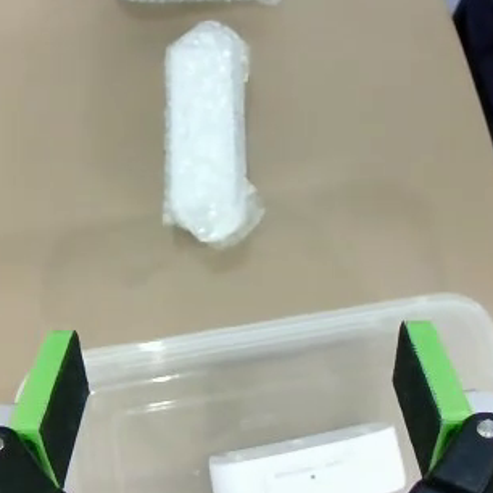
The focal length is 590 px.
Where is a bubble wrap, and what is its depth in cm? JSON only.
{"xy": [210, 195], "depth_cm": 41.3}
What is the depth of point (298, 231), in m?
0.49
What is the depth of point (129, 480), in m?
0.42
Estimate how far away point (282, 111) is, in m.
0.52
